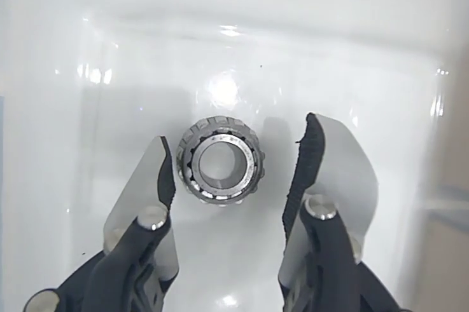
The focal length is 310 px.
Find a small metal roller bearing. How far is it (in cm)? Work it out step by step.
Position in the image: (221, 166)
Edge pixels: (220, 116), (220, 204)
Apparent size = 204 - 116 = 88 px
Physical size ≈ 3.6 cm
Distance = focal length * physical size / apparent size = 310 * 3.6 / 88 = 12.7 cm
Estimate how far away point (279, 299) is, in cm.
14.9
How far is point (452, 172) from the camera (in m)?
0.138
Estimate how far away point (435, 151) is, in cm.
14.5
